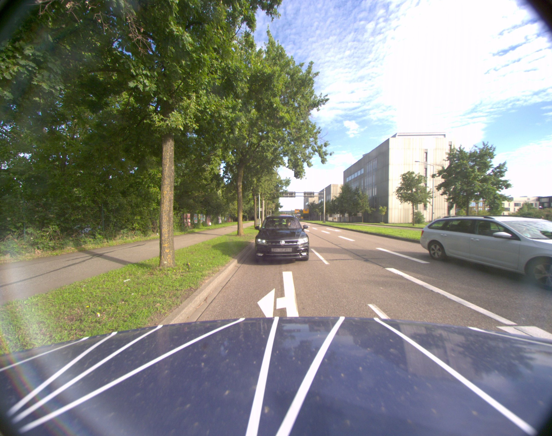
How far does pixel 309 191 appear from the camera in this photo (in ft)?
131

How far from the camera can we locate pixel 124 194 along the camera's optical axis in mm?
11035

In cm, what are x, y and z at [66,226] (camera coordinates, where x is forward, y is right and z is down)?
(793, -863, 25)

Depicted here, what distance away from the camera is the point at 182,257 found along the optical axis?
7504 mm

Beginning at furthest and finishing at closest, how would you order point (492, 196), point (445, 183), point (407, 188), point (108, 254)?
point (407, 188), point (445, 183), point (492, 196), point (108, 254)

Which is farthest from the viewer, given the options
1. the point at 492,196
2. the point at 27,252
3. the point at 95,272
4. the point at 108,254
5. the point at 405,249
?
the point at 492,196

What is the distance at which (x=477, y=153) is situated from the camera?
23545 mm

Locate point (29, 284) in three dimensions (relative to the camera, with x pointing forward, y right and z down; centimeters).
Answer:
(439, -560, 147)

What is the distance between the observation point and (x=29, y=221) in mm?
6521

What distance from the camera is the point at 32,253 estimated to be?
625 centimetres

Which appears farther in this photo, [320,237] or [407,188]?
[407,188]

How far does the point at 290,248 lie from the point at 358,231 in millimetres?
14746

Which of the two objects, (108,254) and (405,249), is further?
(405,249)

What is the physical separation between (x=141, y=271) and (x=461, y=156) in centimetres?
3258

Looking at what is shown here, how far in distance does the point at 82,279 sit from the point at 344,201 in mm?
61642

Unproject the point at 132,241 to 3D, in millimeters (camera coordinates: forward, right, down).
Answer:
(10383, -7748, 1145)

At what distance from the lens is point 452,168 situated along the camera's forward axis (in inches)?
946

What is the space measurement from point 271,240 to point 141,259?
5.12m

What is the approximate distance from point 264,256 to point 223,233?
1339 centimetres

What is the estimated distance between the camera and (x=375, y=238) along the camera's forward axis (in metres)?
13.9

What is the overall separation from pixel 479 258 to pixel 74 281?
33.4ft

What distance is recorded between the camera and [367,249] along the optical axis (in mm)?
9557

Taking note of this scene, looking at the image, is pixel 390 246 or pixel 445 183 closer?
pixel 390 246
